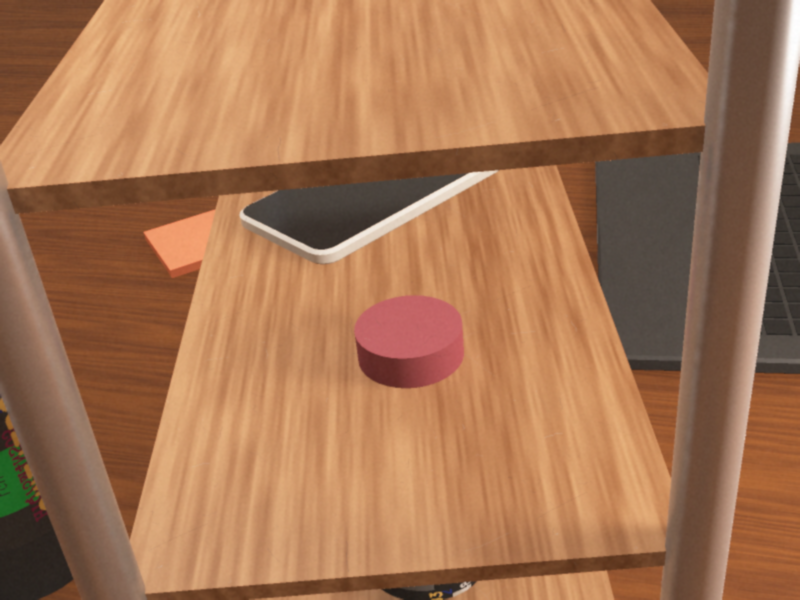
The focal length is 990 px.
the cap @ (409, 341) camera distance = 0.403 metres
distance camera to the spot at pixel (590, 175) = 0.878 metres
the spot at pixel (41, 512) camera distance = 0.508 metres
